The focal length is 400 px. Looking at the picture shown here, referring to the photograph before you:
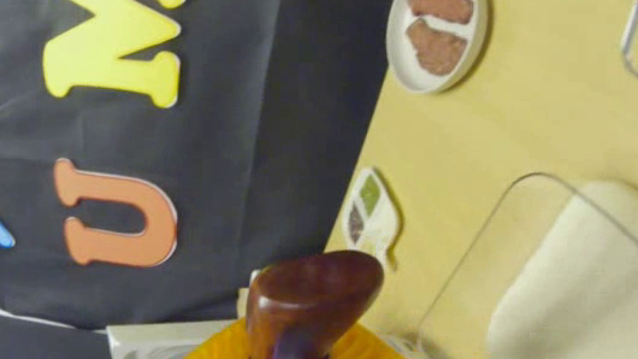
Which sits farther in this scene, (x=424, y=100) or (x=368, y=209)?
(x=368, y=209)

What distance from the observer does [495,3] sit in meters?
0.380

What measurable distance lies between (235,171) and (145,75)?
0.962 ft

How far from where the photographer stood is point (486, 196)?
0.411m

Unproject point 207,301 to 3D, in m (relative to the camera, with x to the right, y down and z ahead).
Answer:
(-0.278, 0.360, 0.923)

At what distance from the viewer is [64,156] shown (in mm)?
729

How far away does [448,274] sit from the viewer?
465mm

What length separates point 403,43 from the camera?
1.806 feet

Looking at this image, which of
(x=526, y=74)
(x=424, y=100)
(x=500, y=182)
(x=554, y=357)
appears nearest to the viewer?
(x=554, y=357)

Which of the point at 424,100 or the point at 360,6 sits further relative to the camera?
the point at 360,6

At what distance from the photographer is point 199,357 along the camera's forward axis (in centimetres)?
10.1

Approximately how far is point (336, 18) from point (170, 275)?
0.760 m

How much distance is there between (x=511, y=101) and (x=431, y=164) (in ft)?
0.561

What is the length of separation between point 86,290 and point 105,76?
622mm

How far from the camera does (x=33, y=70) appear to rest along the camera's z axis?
619 millimetres

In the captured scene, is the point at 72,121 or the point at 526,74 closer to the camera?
the point at 526,74

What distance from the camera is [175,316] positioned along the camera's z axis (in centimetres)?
91.1

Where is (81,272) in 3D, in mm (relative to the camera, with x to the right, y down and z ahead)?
(-597, 282, 831)

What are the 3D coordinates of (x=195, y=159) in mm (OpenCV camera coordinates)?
(-257, -45, 780)

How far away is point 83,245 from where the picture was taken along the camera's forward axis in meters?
0.825

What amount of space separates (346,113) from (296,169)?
0.167 meters

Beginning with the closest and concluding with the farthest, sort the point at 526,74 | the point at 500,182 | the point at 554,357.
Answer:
the point at 554,357, the point at 526,74, the point at 500,182

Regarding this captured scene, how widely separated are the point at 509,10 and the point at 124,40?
649 mm
